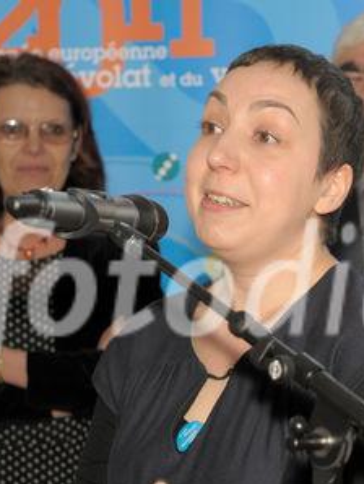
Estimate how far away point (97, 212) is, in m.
2.13
